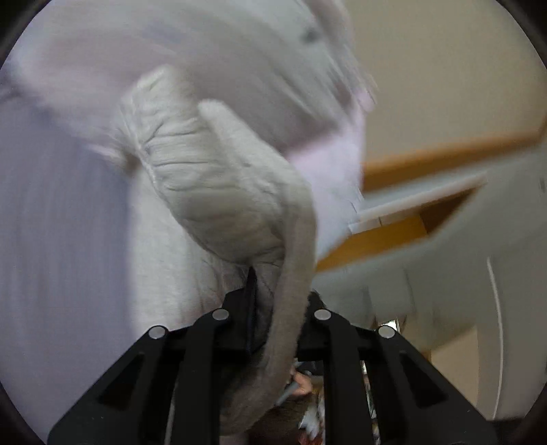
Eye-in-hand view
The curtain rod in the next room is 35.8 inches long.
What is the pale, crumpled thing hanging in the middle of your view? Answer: It looks like a piece of soft, light grey fabric, bunched up and hanging down.
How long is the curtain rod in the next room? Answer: The curtain rod in the next room is 35.8 inches long.
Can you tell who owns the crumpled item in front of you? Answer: No, I can't tell who owns it from the photo.
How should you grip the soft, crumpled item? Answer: Pinch a fold gently, avoiding snags.
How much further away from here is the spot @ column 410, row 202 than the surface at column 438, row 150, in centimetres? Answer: 30.4 centimeters
